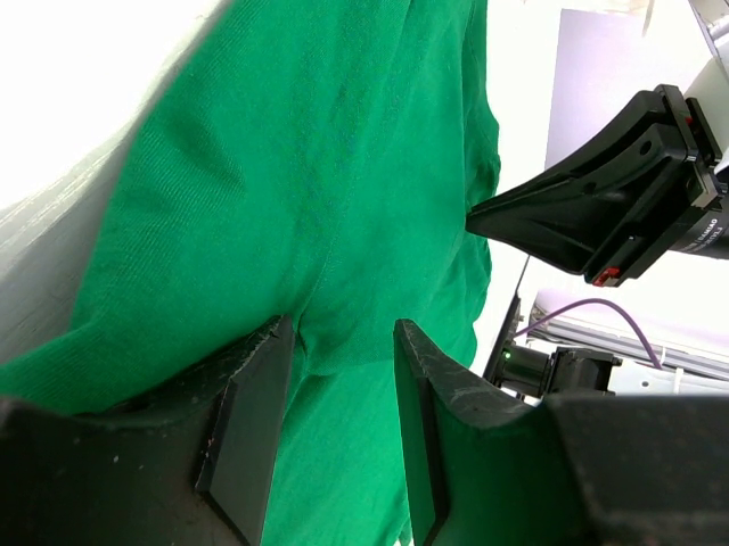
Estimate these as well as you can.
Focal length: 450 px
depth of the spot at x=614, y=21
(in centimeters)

50.8 centimeters.

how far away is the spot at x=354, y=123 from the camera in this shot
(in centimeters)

14.7 centimeters.

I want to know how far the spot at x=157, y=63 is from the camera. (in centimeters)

9.2 centimeters.

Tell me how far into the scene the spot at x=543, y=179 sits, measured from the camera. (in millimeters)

266 millimeters.

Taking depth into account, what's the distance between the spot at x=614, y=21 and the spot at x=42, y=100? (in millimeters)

617 millimeters.

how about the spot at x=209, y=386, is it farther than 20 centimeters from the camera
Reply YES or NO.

NO.

